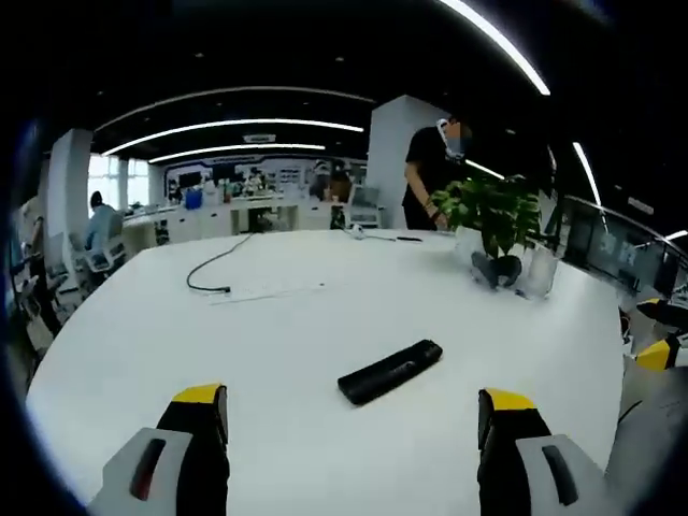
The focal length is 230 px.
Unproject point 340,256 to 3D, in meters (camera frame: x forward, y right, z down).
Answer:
(0.695, -0.049, -0.061)

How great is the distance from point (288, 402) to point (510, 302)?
521mm

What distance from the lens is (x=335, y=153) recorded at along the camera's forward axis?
13.478ft

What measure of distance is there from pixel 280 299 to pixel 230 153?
4.510 metres

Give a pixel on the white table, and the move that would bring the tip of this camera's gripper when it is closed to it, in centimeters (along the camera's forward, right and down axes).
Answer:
[269,344], offset (17.2, -12.0, 4.6)

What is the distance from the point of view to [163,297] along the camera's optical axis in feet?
1.202

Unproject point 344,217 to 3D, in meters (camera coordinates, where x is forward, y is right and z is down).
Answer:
(2.742, -0.143, -0.722)

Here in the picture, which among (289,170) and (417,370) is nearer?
(417,370)

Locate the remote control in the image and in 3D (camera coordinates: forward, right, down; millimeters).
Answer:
(390, 371), at (250, 41, 112)

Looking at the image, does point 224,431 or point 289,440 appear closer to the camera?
point 224,431

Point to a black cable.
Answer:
(191, 283)

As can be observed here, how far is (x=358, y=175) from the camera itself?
14.012ft

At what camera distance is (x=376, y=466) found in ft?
0.488

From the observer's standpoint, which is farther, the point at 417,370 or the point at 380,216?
the point at 380,216

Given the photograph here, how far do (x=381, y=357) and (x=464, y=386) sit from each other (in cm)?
12.0

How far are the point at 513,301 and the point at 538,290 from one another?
143 mm

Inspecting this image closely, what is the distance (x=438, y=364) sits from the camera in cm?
28.0

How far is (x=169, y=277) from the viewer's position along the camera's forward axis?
45.9 centimetres

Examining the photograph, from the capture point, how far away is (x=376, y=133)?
3197mm

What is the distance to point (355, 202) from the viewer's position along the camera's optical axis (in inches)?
108.97
